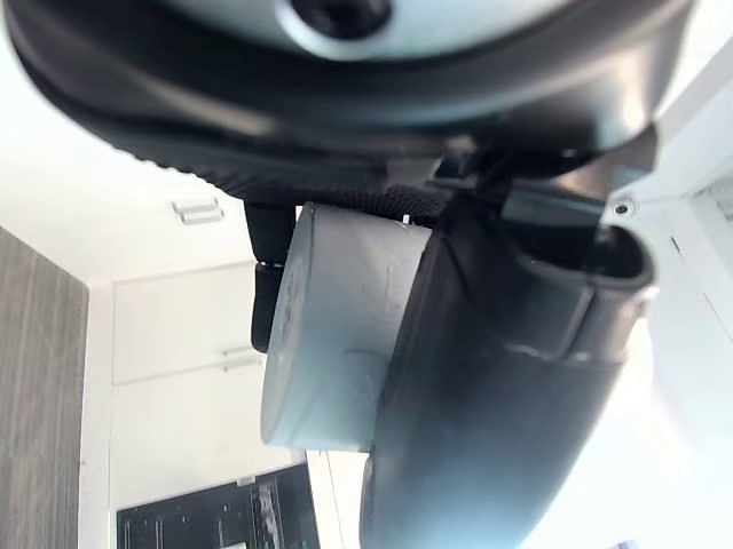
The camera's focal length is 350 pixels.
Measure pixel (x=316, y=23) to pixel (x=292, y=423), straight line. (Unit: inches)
around 3.3 inches
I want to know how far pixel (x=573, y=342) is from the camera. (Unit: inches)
around 2.0 inches
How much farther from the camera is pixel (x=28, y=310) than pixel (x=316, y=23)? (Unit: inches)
around 40.1 inches
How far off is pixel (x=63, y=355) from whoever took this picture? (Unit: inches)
around 46.7 inches
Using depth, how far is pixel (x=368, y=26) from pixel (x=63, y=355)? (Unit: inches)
around 63.0 inches
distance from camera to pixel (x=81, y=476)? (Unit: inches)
around 47.9 inches
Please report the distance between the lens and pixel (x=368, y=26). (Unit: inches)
around 1.6 inches
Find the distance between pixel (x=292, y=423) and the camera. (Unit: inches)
around 3.5 inches
